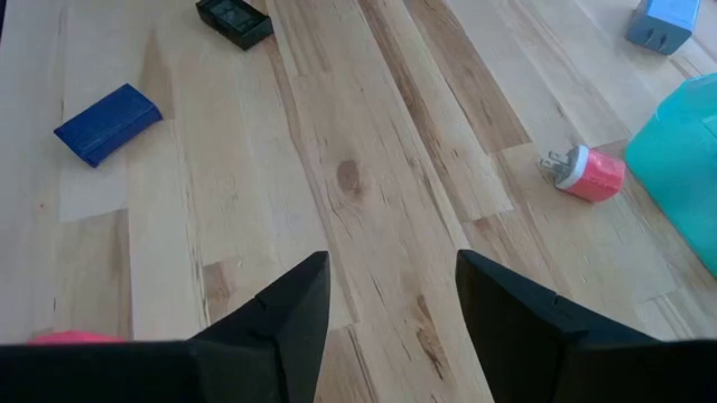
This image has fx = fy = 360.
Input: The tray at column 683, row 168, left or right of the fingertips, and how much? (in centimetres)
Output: right 20.7
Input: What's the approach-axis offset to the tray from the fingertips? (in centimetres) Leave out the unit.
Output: 14.3
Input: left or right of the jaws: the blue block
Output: left
